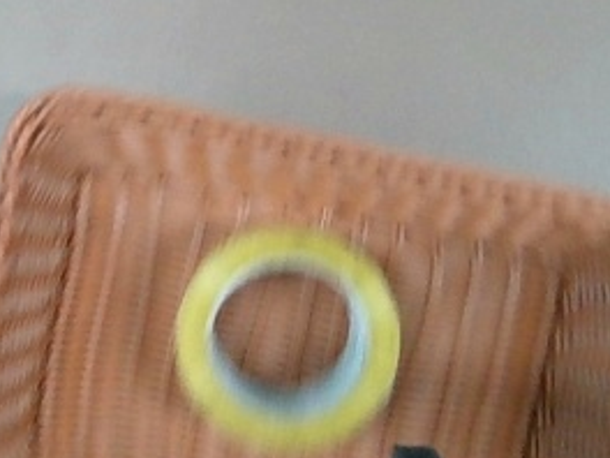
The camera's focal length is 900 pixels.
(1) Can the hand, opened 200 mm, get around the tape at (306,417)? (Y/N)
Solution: Y
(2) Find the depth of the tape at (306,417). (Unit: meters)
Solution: 0.464
